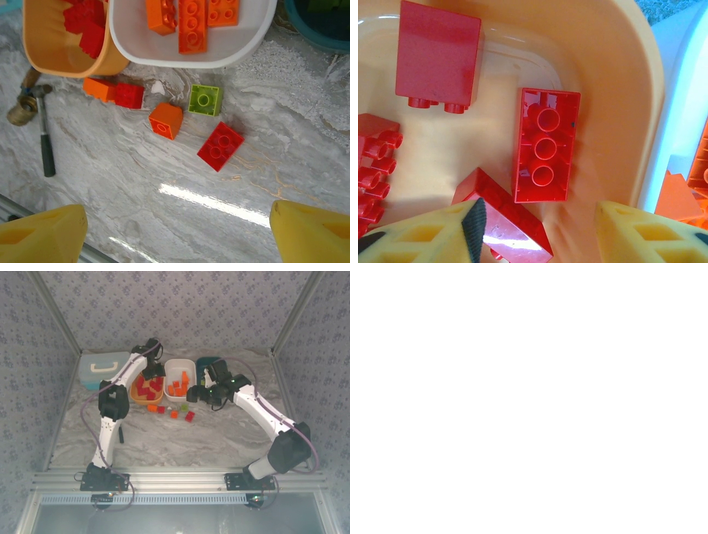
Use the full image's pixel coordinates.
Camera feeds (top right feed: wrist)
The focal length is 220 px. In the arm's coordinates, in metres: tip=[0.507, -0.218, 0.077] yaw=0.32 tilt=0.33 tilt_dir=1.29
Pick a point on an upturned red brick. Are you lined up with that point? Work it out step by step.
Upturned red brick: pixel (547, 146)
Going straight down, the gripper lands at: (528, 182)
Offset right in the image ≈ 0.011 m
Offset up in the image ≈ 0.022 m
Image right, in the arm's axes = (cos(yaw), sin(yaw)) = (cos(0.32), sin(0.32)) = (0.949, 0.315)
Image up, in the arm's axes = (-sin(yaw), cos(yaw)) = (-0.315, 0.949)
Move = offset right × image right + offset up × image up = 0.011 × (0.949, 0.315) + 0.022 × (-0.315, 0.949) = (0.004, 0.024) m
Goal = tip + move = (0.507, -0.218) + (0.004, 0.024) = (0.511, -0.194) m
Length of the move = √(0.004² + 0.024²) = 0.024 m
Lined up (within 0.02 m)? 0.024 ≥ 0.02, so no
